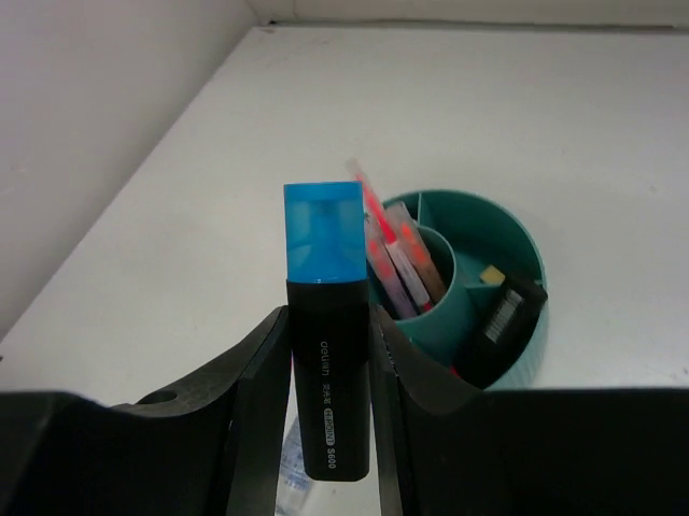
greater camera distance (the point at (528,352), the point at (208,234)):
The point at (208,234).
